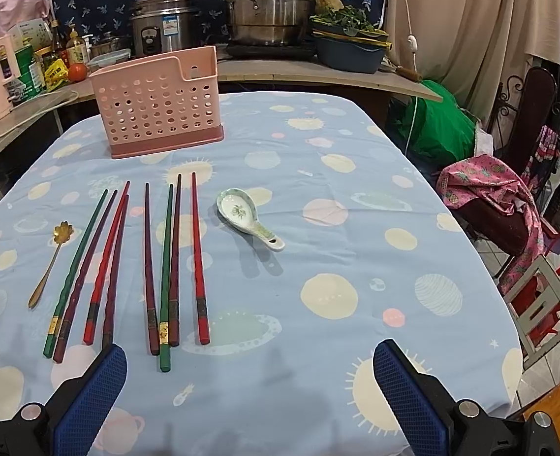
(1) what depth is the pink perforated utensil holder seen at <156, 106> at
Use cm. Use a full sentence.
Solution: The z-distance from the camera to the pink perforated utensil holder seen at <156, 106> is 39.6 centimetres.
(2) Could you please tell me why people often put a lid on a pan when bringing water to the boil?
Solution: A lid keeps heat in, so the water boils sooner.
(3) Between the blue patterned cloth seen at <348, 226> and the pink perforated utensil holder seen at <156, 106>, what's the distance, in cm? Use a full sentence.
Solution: distance from the blue patterned cloth seen at <348, 226> to the pink perforated utensil holder seen at <156, 106> is roughly 31.6 centimetres
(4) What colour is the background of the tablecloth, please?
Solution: The background of the tablecloth is light blue.
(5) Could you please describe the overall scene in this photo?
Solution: A table with a spotted cloth holds a group of chopsticks, two spoons and a perforated plastic basket. Behind it is a cluttered kitchen counter with metal pots and other items. Parts of a gripper show at the bottom of the view.
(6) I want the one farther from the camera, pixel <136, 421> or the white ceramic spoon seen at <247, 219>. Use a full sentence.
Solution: In this photo, of pixel <136, 421> and the white ceramic spoon seen at <247, 219>, the more distant one is the white ceramic spoon seen at <247, 219>.
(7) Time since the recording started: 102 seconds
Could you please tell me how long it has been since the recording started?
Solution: It has been 102 seconds since the recording started.
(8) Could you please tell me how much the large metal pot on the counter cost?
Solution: I'm sorry, but I can't tell its price from the photo.
